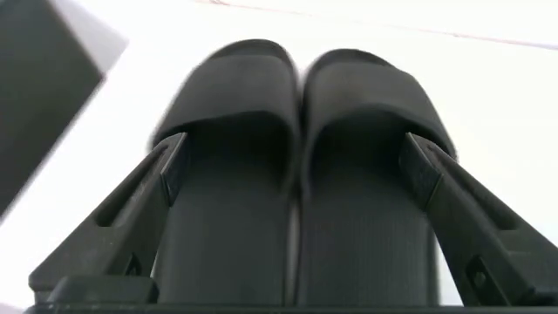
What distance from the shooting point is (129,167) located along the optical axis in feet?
0.839

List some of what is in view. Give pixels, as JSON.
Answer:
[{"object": "black slippers", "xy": [296, 228]}]

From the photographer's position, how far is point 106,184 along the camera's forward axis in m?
0.247
